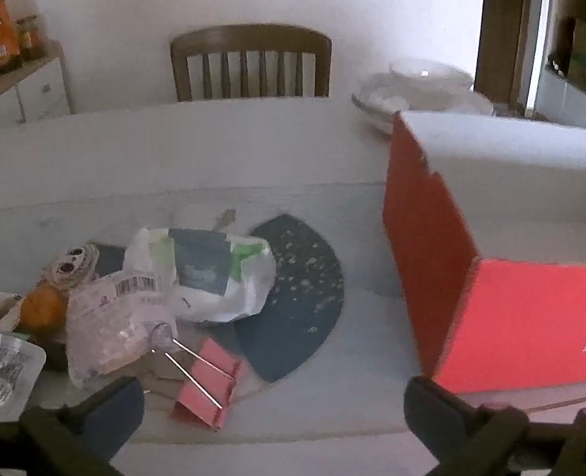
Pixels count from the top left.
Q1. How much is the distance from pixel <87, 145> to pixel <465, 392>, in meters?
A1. About 0.57 m.

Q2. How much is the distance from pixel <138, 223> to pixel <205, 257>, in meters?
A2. About 0.15 m.

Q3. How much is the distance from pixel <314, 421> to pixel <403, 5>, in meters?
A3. About 1.28 m.

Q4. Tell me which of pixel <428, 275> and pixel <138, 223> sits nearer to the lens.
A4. That's pixel <428, 275>.

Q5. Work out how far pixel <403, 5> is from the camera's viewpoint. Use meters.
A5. Roughly 1.20 m from the viewpoint.

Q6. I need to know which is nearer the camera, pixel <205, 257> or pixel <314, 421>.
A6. Pixel <314, 421> is in front.

